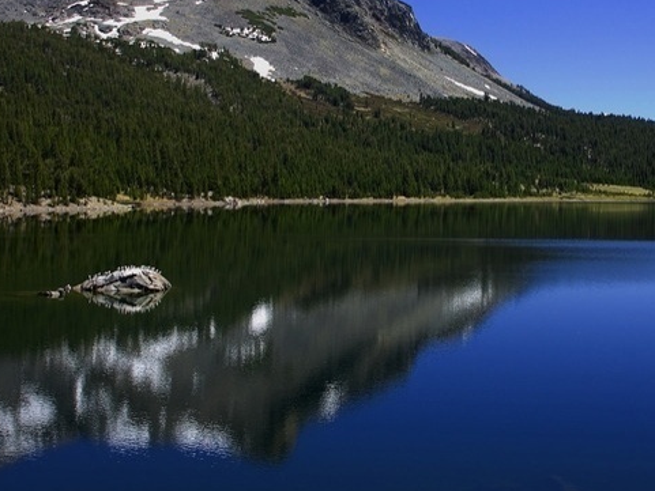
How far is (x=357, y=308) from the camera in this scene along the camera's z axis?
157 ft

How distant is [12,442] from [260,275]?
34.6 m

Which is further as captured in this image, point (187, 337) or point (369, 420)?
point (187, 337)

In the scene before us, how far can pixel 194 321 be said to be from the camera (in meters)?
42.5

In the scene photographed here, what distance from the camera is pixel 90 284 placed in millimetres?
50469

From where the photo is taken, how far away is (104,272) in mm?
56585

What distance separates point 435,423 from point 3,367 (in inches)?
612

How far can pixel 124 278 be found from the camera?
49.8m

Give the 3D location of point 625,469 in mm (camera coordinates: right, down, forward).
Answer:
(7254, 5460, 22043)

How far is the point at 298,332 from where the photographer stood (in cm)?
4076

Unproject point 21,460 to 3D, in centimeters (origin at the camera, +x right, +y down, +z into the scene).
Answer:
(-741, 522, 2365)

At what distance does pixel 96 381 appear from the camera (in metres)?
31.2

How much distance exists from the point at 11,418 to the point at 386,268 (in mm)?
39746

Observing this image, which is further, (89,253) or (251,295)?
(89,253)

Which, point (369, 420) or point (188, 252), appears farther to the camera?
point (188, 252)

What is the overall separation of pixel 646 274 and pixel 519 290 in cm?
1450

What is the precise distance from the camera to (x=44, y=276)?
183 feet

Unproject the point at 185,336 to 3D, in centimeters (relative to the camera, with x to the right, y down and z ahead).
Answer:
(-578, 374, 3905)

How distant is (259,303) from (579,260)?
113ft

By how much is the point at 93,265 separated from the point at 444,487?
145 ft

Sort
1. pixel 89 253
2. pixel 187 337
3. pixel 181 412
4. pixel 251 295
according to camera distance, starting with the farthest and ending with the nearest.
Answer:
pixel 89 253 > pixel 251 295 > pixel 187 337 > pixel 181 412

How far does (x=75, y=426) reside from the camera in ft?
86.8

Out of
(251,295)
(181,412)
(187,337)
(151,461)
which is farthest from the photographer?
(251,295)
